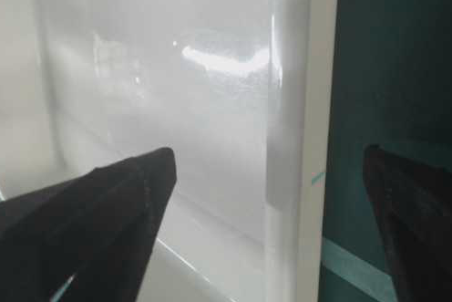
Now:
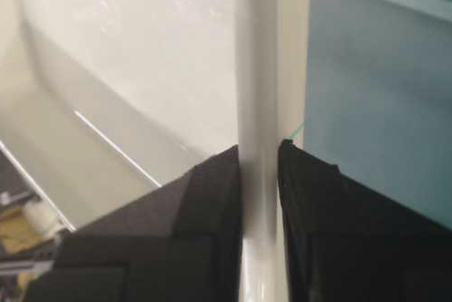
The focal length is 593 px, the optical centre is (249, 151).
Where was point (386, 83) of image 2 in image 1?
hidden
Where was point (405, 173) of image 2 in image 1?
out of view
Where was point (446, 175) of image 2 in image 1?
out of view
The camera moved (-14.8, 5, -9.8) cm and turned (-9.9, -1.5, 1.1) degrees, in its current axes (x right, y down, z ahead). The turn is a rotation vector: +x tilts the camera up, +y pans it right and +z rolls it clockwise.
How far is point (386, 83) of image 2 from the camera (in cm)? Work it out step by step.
Same point in image 1: hidden, so can't triangulate
Depth by eye ≈ 42.4 cm
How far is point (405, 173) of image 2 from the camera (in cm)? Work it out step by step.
Same point in image 1: out of view, so can't triangulate
Depth by eye ≈ 44.6 cm
